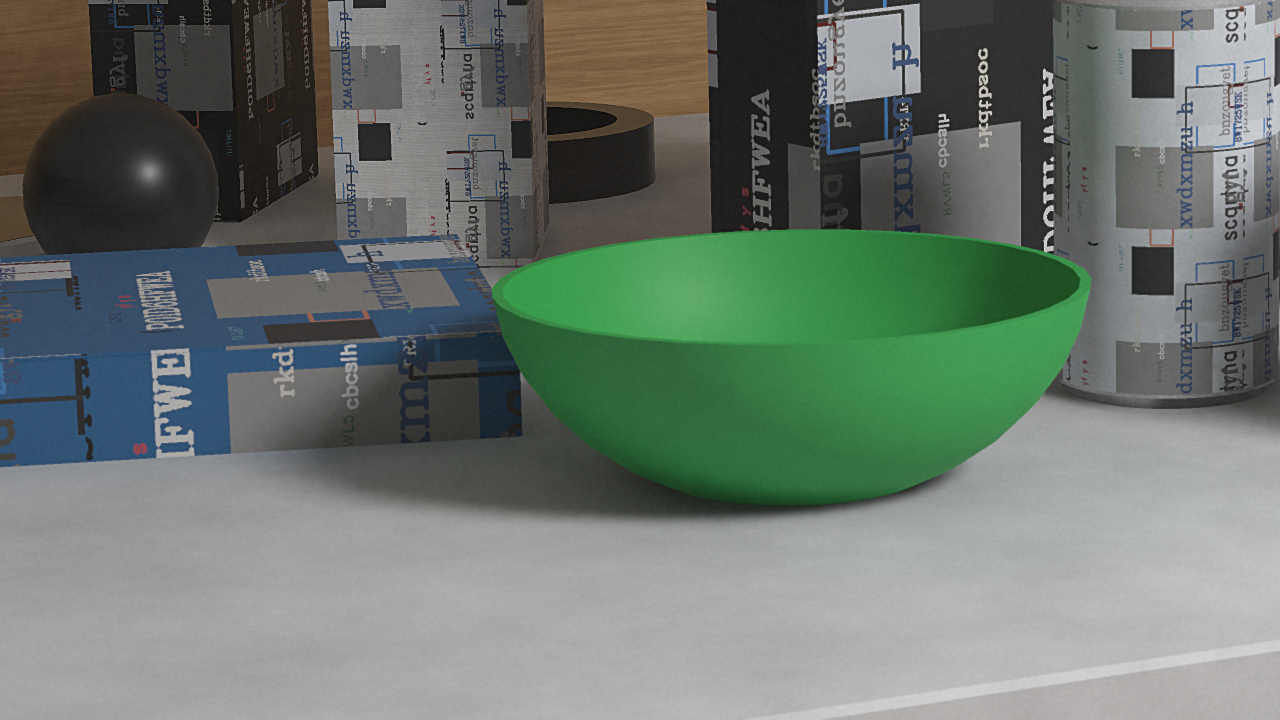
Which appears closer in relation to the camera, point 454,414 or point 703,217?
point 454,414

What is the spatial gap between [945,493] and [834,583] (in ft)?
0.314

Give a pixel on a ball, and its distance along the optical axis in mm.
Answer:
[119, 179], 1403 mm

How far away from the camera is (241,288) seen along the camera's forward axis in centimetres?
127.1

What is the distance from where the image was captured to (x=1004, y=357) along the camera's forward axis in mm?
1085

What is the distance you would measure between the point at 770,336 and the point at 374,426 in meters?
0.117

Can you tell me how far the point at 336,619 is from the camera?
1018mm

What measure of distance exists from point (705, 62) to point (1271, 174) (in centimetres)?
82.7

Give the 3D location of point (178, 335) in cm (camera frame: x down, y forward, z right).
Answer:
(-0.7, 120.4, -13.3)

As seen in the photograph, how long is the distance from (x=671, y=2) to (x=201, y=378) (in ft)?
2.807

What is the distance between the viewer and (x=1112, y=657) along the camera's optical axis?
3.179 ft

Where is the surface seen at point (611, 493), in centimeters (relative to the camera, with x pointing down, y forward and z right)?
(3.6, 113.6, -0.8)

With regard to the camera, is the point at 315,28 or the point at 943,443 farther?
the point at 315,28

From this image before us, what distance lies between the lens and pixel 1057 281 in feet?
3.809

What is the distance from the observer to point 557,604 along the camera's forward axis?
3.366 ft

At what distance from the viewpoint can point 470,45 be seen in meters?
1.444

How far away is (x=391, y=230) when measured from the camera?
1.459 m

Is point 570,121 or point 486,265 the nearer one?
point 486,265
